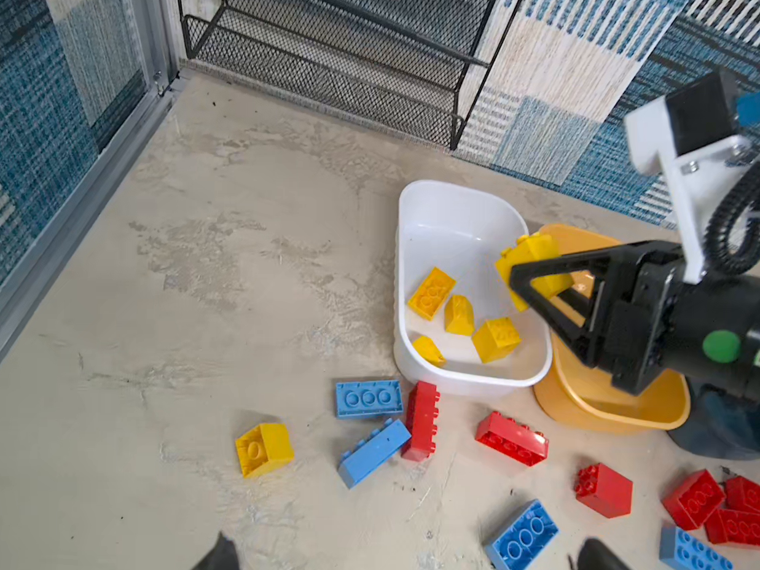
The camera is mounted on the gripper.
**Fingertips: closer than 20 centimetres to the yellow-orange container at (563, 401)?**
no

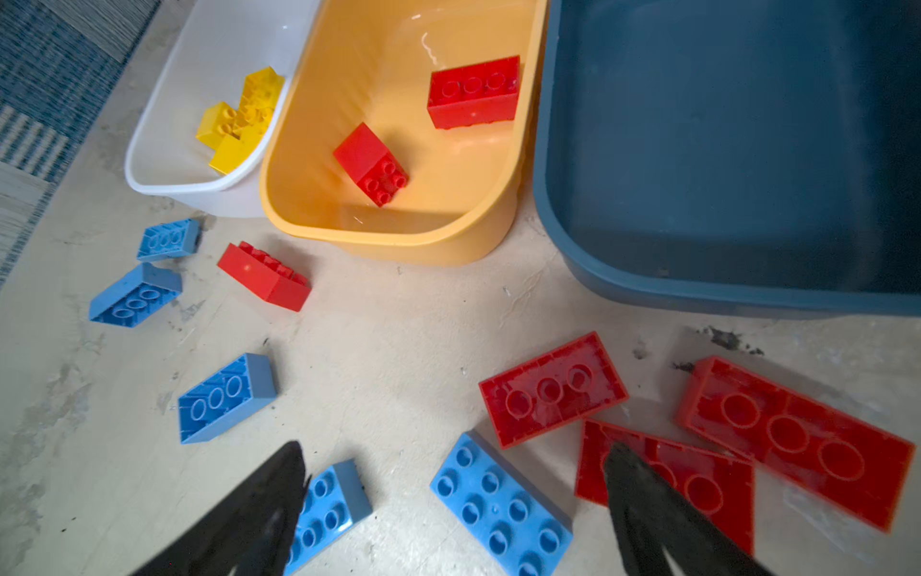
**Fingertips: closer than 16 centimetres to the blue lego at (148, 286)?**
no

